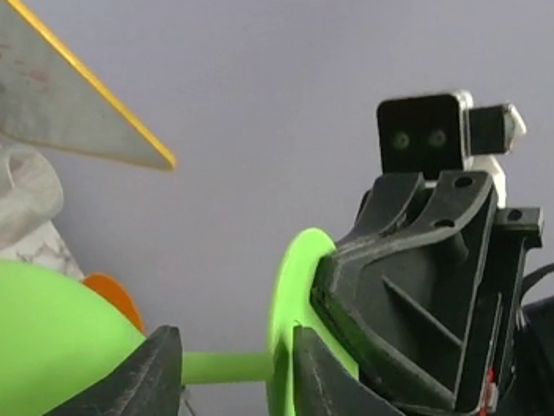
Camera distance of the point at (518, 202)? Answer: It's 69.9 centimeters away.
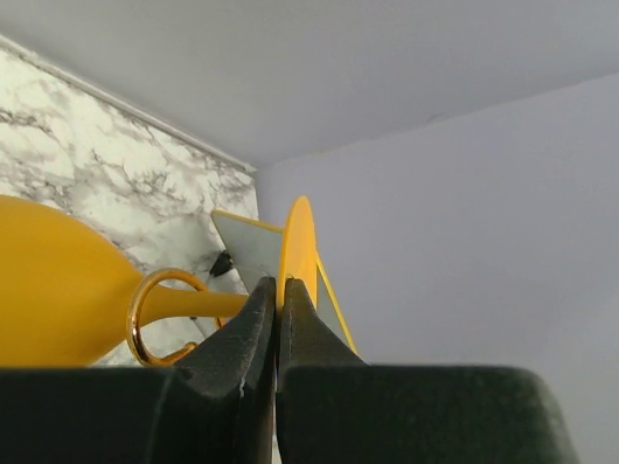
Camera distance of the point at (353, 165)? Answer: It's 98.0 centimeters away.
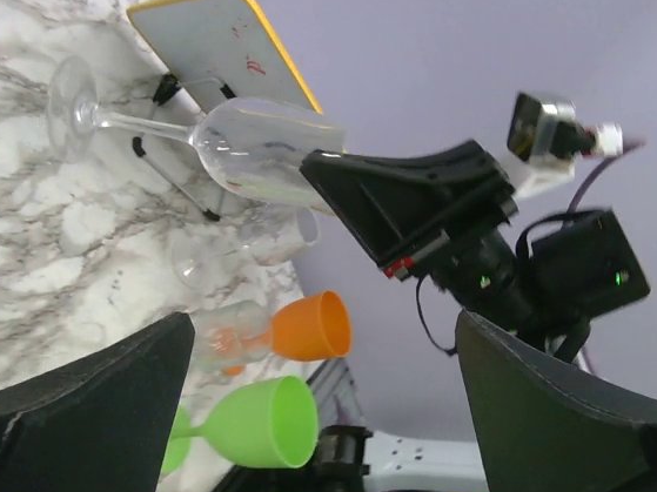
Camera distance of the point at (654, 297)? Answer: It's 67.3 centimeters away.
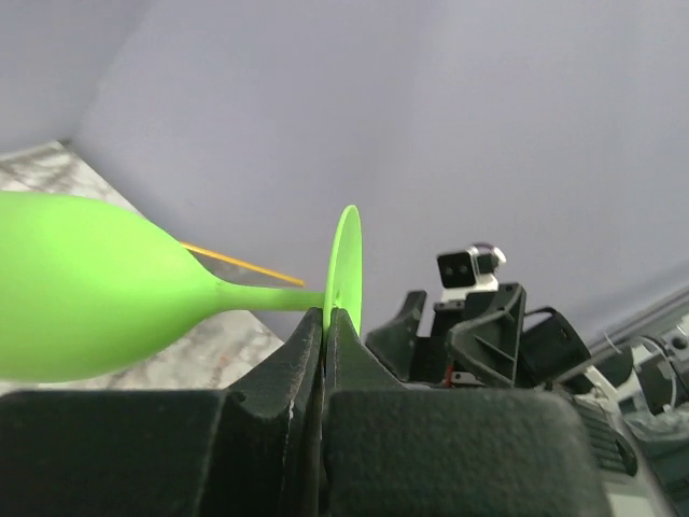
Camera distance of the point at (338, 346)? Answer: It's 10.5 centimeters away.
